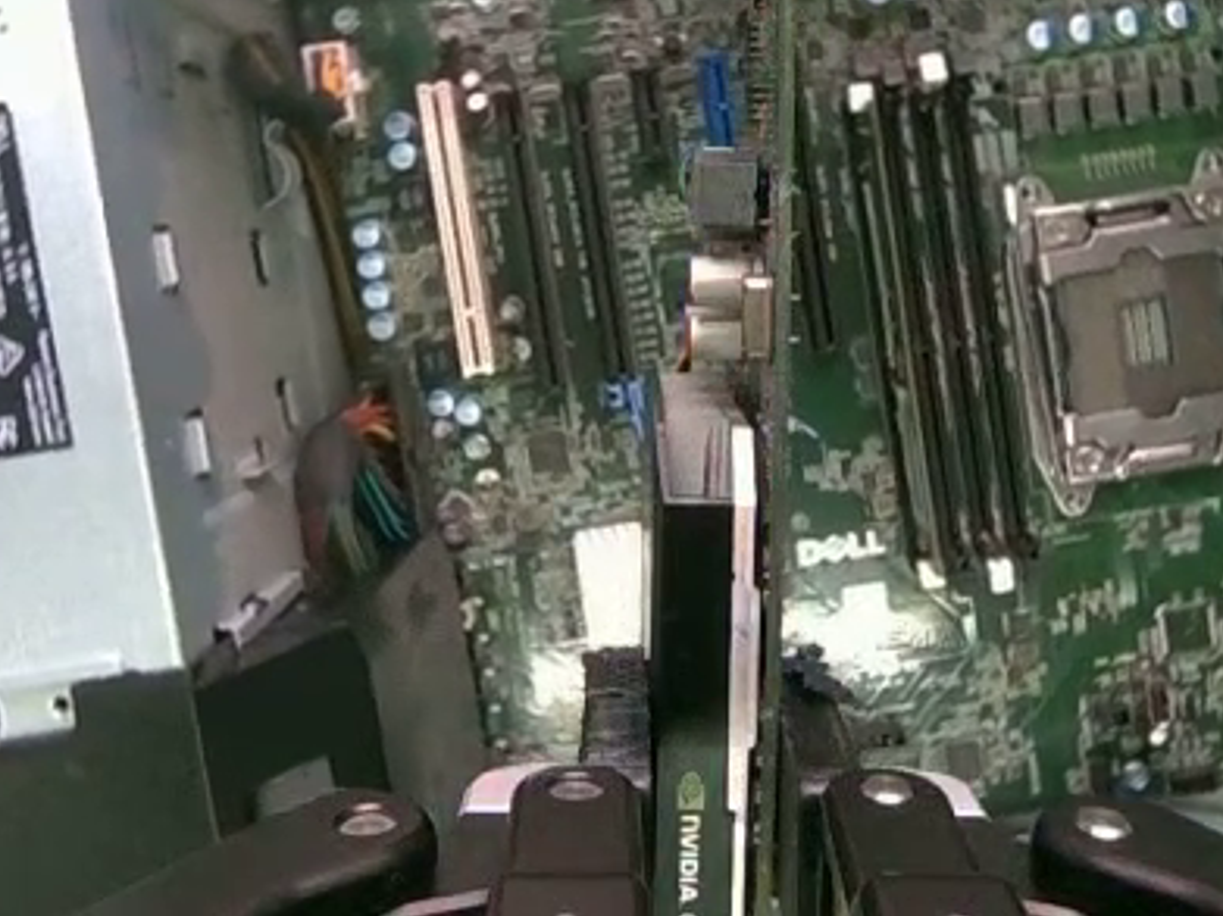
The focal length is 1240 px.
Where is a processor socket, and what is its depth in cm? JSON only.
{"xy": [1143, 326], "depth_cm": 36.8}
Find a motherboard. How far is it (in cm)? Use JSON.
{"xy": [1130, 501], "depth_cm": 37.3}
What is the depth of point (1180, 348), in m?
0.37
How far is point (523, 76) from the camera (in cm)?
36.8
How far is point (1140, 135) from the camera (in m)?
0.37
